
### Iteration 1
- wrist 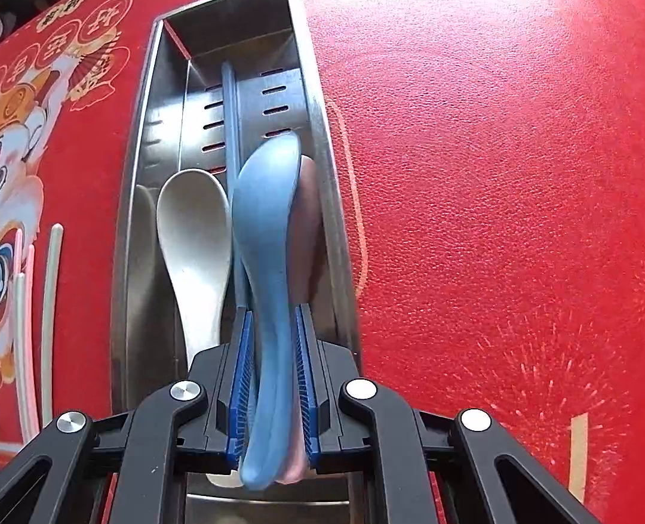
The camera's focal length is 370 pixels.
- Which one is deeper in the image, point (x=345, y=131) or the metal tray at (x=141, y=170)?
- Seen from the camera, of the metal tray at (x=141, y=170) and point (x=345, y=131) the further one is point (x=345, y=131).
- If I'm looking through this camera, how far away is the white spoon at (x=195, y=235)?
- The picture puts the white spoon at (x=195, y=235) at a depth of 16.2 centimetres.
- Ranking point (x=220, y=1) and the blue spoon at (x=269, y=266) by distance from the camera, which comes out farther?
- Between point (x=220, y=1) and the blue spoon at (x=269, y=266), the greater distance from the camera belongs to point (x=220, y=1).

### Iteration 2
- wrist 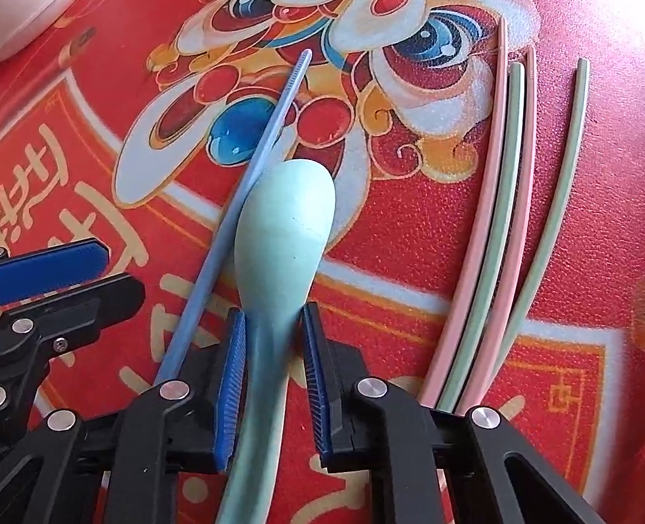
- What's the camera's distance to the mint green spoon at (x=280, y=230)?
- Looking through the camera, the mint green spoon at (x=280, y=230) is about 12.2 centimetres away.
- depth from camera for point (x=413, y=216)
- From the viewpoint of this photo, point (x=413, y=216) is 13.7 centimetres away.

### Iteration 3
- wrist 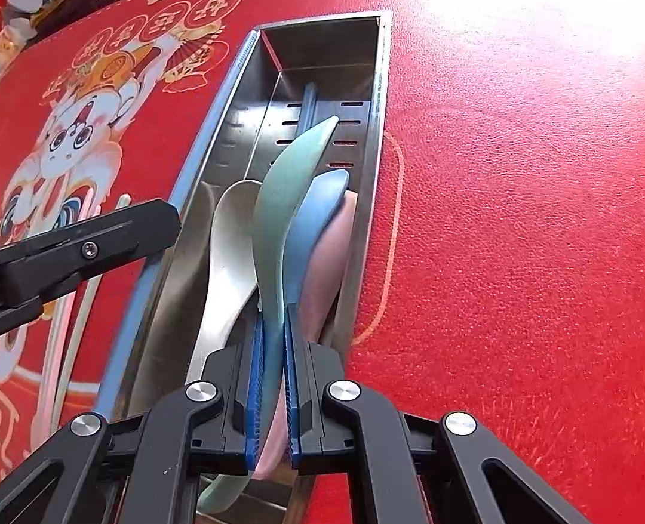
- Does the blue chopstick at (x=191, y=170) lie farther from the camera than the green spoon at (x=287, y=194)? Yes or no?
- Yes
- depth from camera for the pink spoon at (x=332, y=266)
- In camera coordinates, the pink spoon at (x=332, y=266) has a depth of 16.5 centimetres.
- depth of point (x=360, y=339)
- Relative to the camera, point (x=360, y=339) sits at a depth of 17.0 centimetres.

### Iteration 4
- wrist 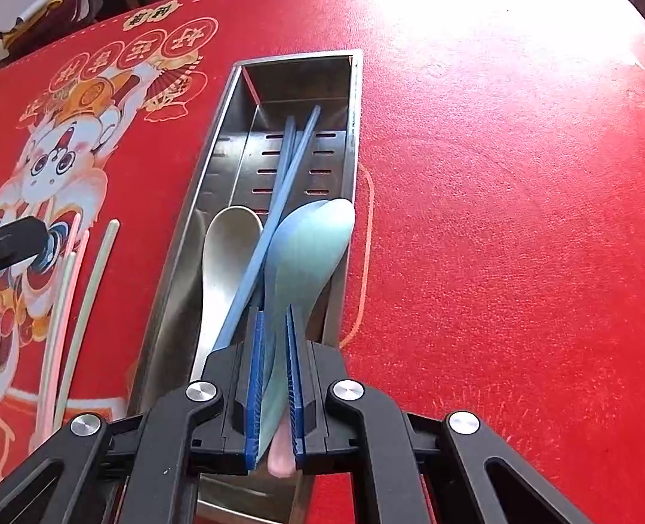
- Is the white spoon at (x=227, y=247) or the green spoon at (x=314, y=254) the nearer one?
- Between the white spoon at (x=227, y=247) and the green spoon at (x=314, y=254), the lens is nearest to the green spoon.
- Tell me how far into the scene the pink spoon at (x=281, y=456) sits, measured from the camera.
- Seen from the camera, the pink spoon at (x=281, y=456) lies at a depth of 12.5 centimetres.
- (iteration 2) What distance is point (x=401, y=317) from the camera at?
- In camera coordinates, point (x=401, y=317) has a depth of 12.8 centimetres.
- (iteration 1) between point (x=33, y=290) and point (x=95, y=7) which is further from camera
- Of point (x=33, y=290) and point (x=95, y=7), the one with the larger depth is point (x=95, y=7).
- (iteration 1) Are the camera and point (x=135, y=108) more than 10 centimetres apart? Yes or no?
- Yes
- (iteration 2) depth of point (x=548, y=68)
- From the lens, point (x=548, y=68) is about 14.5 centimetres away.
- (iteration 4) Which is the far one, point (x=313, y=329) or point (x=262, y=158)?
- Of point (x=313, y=329) and point (x=262, y=158), the one farther from the camera is point (x=262, y=158).
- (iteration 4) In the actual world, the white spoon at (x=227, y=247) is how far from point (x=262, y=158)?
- A string stretched from the white spoon at (x=227, y=247) to point (x=262, y=158) would measure 8.0 centimetres.
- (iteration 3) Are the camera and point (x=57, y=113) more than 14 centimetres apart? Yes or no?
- Yes
